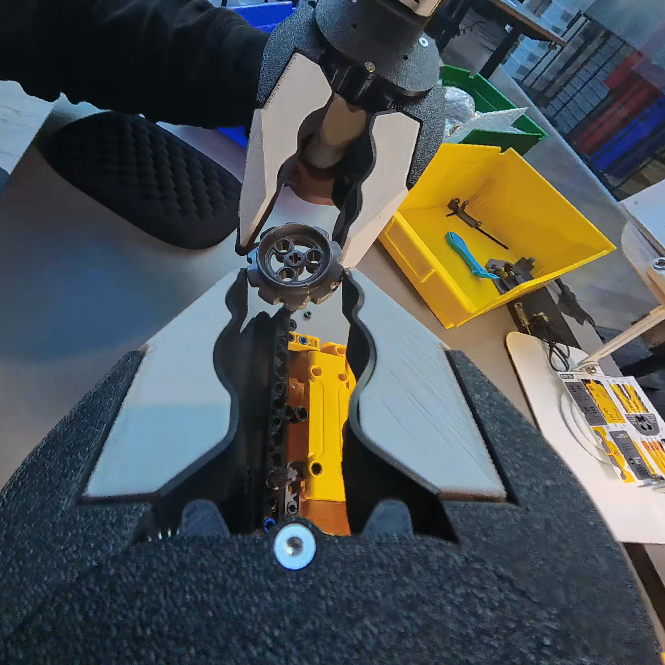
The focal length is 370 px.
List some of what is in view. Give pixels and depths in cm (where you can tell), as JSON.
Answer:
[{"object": "printed sheet", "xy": [625, 425], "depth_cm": 49.0}, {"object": "green bin", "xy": [492, 106]}, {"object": "wheel", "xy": [293, 265], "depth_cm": 14.2}]

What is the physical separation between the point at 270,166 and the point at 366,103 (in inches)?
3.19

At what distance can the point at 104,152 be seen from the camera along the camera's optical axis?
0.317m

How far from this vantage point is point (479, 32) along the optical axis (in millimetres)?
4591

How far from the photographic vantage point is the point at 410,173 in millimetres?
177

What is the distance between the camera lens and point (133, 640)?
4.4cm

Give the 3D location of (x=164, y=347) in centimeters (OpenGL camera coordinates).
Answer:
(-4.3, -0.3, -9.0)

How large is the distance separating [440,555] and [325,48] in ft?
0.684

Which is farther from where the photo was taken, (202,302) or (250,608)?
(202,302)

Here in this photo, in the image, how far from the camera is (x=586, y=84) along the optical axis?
14.294 ft

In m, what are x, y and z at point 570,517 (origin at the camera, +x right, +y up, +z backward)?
(0.037, -0.029, -0.065)

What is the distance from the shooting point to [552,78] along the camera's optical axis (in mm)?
4707

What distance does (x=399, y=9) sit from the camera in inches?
7.41

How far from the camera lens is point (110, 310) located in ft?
0.877

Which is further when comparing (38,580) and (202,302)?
(202,302)

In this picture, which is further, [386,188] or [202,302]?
[386,188]

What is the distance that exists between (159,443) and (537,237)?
642mm
